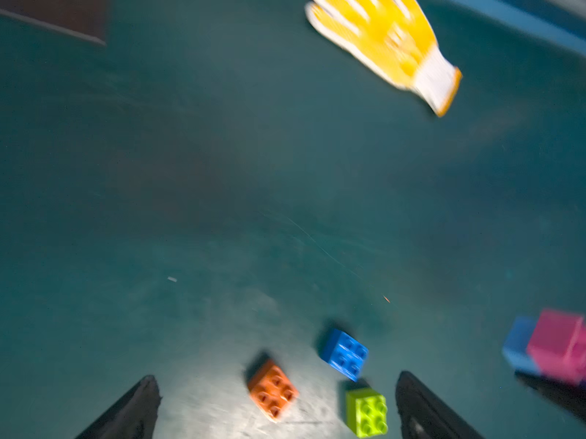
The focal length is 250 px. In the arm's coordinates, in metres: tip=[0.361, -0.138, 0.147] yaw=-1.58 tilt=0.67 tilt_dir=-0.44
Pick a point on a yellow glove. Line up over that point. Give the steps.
Yellow glove: at (382, 31)
Going straight down, the gripper lands at: (231, 311)
Error right in the image ≈ 0.171 m
Error up in the image ≈ 0.301 m
Image right, in the arm's axes = (cos(yaw), sin(yaw)) = (cos(-1.58), sin(-1.58)) = (-0.009, -1.000)
Image up, in the arm's axes = (-sin(yaw), cos(yaw)) = (1.000, -0.009)
Move = error right * image right + error up * image up = 0.171 * (-0.009, -1.000) + 0.301 * (1.000, -0.009) = (0.299, -0.174) m
Goal = tip + move = (0.361, -0.138) + (0.299, -0.174) = (0.660, -0.312) m
Length of the move = sqrt(0.299^2 + (-0.174)^2) = 0.346 m
Already lined up (within 0.02 m)? 0.346 >= 0.02, so no
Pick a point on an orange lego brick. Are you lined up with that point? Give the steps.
Orange lego brick: at (272, 390)
Going straight down, the gripper lands at: (231, 311)
Error right in the image ≈ 0.034 m
Error up in the image ≈ -0.059 m
Image right, in the arm's axes = (cos(yaw), sin(yaw)) = (cos(-1.58), sin(-1.58)) = (-0.009, -1.000)
Image up, in the arm's axes = (-sin(yaw), cos(yaw)) = (1.000, -0.009)
Move = error right * image right + error up * image up = 0.034 * (-0.009, -1.000) + (-0.059) * (1.000, -0.009) = (-0.059, -0.033) m
Goal = tip + move = (0.361, -0.138) + (-0.059, -0.033) = (0.302, -0.171) m
Length of the move = sqrt((-0.059)^2 + (-0.033)^2) = 0.068 m
Lined up (within 0.02 m)? 0.068 >= 0.02, so no
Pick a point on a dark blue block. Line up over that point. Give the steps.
Dark blue block: at (343, 352)
Going straight down, the gripper lands at: (231, 311)
Error right in the image ≈ 0.103 m
Error up in the image ≈ -0.037 m
Image right, in the arm's axes = (cos(yaw), sin(yaw)) = (cos(-1.58), sin(-1.58)) = (-0.009, -1.000)
Image up, in the arm's axes = (-sin(yaw), cos(yaw)) = (1.000, -0.009)
Move = error right * image right + error up * image up = 0.103 * (-0.009, -1.000) + (-0.037) * (1.000, -0.009) = (-0.038, -0.103) m
Goal = tip + move = (0.361, -0.138) + (-0.038, -0.103) = (0.323, -0.241) m
Length of the move = sqrt((-0.038)^2 + (-0.103)^2) = 0.110 m
Already lined up (within 0.02 m)? 0.110 >= 0.02, so no
